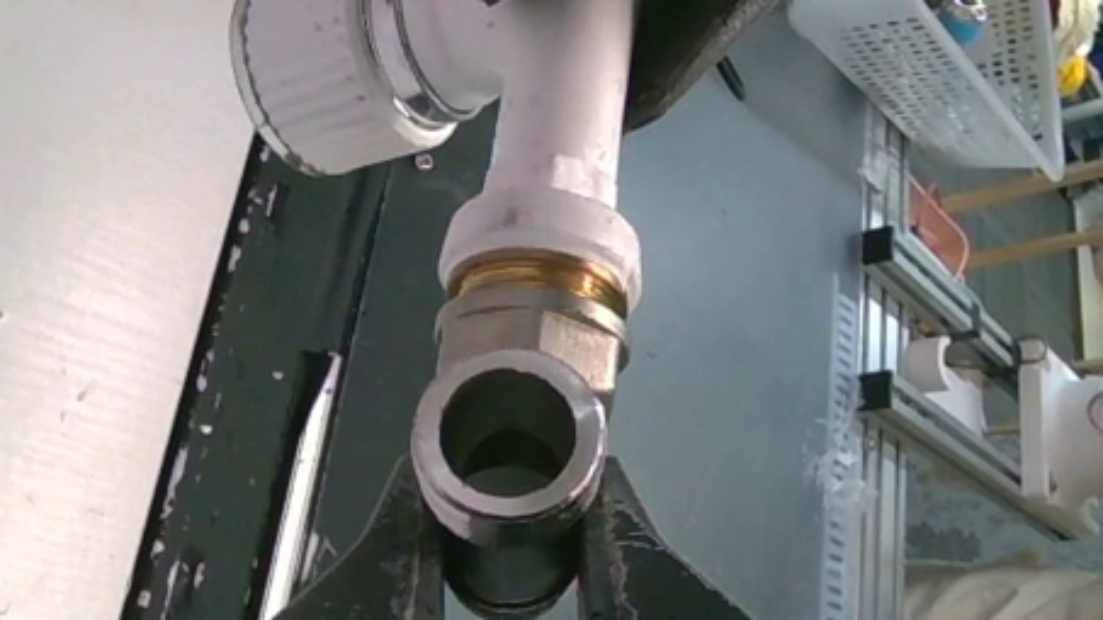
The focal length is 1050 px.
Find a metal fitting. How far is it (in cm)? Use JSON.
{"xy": [508, 419], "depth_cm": 11.6}
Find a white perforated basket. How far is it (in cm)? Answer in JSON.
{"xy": [968, 103], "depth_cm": 82.9}
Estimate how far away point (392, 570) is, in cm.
9.8
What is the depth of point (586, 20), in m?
0.150
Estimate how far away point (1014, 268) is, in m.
3.468
